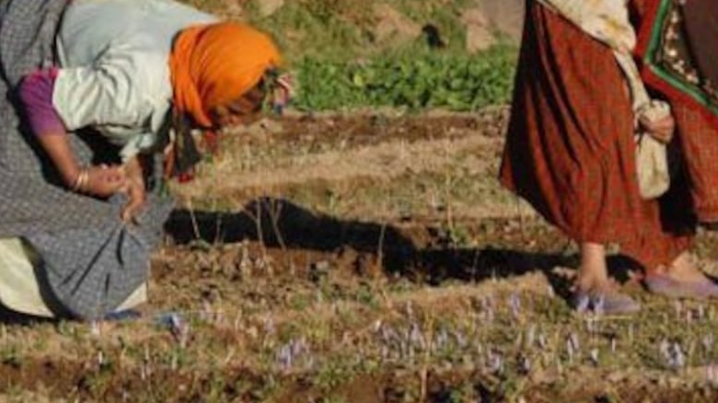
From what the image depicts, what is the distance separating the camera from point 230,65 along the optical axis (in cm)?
663

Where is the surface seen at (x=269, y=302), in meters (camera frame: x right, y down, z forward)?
(-0.30, 0.33, 8.21)

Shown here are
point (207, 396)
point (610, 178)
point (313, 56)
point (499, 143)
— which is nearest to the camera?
point (207, 396)

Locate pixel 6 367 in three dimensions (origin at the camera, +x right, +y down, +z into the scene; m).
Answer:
(-1.00, 0.47, 7.06)

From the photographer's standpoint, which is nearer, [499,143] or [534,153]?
[534,153]

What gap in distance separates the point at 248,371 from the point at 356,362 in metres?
0.31

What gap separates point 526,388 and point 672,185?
6.04 ft

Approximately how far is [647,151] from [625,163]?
0.43 ft

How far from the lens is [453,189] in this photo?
11.0 metres

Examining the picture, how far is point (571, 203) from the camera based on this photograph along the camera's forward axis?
7816mm

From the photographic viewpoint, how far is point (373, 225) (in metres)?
9.99

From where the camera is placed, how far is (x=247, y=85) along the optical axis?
6.64 m

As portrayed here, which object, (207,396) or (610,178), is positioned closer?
(207,396)

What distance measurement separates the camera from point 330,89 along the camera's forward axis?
51.4 feet

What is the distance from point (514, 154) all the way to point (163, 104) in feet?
5.41

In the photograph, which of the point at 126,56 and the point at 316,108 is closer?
the point at 126,56

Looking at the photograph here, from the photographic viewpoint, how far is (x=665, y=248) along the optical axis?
8023mm

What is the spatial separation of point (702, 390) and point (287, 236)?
3.91 metres

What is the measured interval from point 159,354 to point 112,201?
61 cm

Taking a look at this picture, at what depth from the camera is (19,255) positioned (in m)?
7.48

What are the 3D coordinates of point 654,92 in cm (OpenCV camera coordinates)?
(92, -34, 771)

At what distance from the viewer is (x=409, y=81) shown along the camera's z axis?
15893 mm

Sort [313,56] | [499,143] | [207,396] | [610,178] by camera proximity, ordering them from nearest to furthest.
[207,396], [610,178], [499,143], [313,56]
